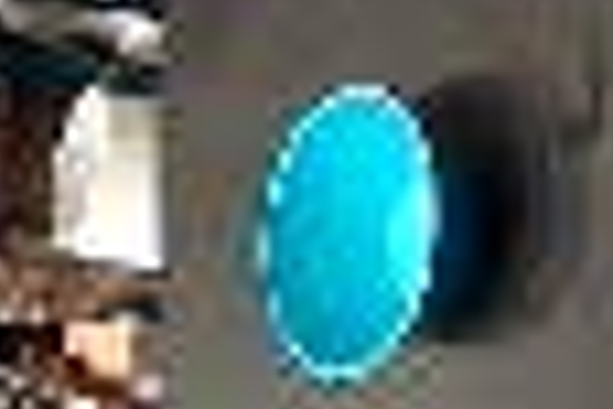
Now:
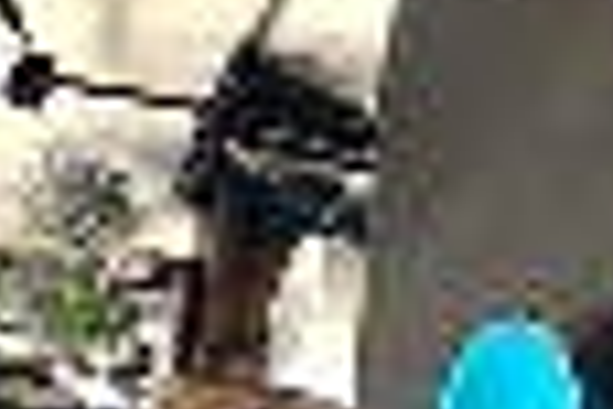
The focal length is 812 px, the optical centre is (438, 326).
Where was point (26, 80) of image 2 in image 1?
out of view
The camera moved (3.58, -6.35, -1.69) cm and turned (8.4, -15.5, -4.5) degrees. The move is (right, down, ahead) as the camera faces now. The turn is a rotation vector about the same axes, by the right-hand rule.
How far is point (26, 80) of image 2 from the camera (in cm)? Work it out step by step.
Match in image 1: out of view, so can't triangulate
Estimated depth ≈ 116.3 cm
